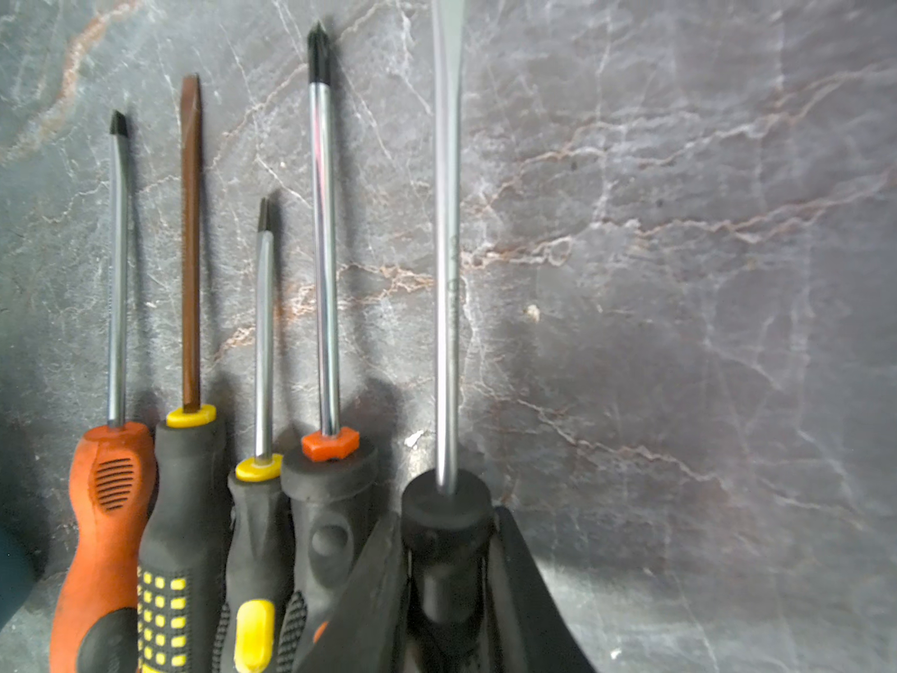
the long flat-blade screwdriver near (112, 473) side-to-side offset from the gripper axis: 0.111 meters left
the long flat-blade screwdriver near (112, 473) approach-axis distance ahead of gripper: 0.028 meters
